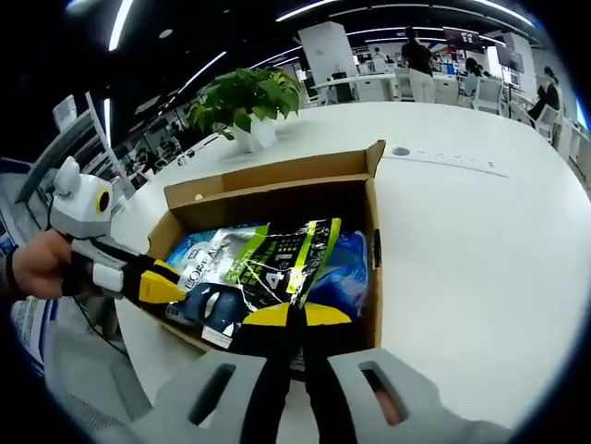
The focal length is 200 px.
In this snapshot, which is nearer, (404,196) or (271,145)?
(404,196)

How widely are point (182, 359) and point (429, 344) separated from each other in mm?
266

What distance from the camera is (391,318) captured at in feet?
0.475

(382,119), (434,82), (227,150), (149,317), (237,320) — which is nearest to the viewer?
(237,320)

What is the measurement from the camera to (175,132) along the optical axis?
467.4 cm

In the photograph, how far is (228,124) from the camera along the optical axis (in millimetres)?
514

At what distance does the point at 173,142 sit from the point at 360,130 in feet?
19.280

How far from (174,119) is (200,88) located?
1.277m

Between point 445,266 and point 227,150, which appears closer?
point 445,266

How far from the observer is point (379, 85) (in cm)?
215.0

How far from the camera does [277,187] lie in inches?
7.60

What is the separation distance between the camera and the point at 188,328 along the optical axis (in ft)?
0.559

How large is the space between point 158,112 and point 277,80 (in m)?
6.221

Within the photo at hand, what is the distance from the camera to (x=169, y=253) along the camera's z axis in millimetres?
249

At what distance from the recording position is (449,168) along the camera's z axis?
264 millimetres

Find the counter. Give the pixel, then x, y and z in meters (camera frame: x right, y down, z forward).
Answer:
(462, 231), at (0.205, 0.016, 0.175)

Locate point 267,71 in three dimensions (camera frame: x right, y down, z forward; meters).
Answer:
(-0.088, -0.448, 0.466)

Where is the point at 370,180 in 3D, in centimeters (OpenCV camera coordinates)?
(6.3, -3.2, 15.5)
